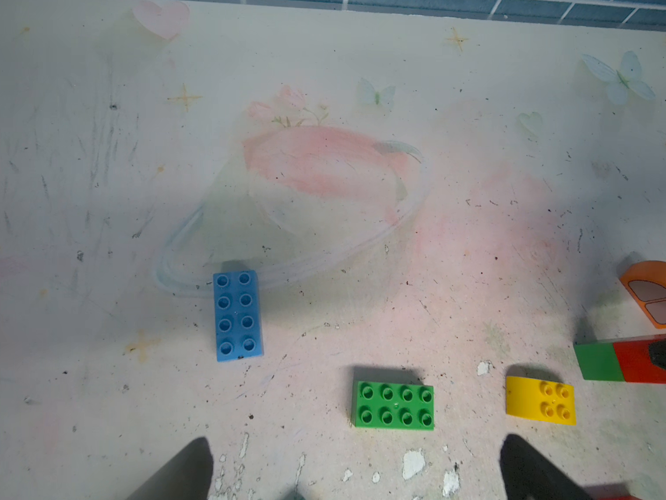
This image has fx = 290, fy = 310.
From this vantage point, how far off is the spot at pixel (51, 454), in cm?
20.7
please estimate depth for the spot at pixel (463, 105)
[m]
0.351
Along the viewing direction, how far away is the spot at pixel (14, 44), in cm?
30.5
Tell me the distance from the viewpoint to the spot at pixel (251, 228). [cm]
27.3
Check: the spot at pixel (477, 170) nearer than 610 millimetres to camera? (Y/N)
Y.
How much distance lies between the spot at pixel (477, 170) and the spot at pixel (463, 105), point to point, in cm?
8.2
